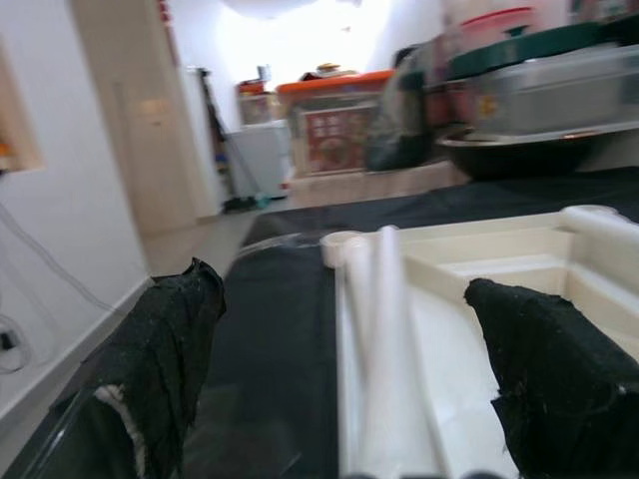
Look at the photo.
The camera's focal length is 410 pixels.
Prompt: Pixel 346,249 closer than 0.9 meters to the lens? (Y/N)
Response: Y

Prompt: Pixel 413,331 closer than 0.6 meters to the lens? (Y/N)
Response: Y

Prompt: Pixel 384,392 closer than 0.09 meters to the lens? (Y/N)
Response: N

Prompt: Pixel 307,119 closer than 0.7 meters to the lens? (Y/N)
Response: N

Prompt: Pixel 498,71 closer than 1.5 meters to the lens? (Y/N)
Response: Y

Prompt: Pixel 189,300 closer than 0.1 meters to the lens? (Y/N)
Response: Y

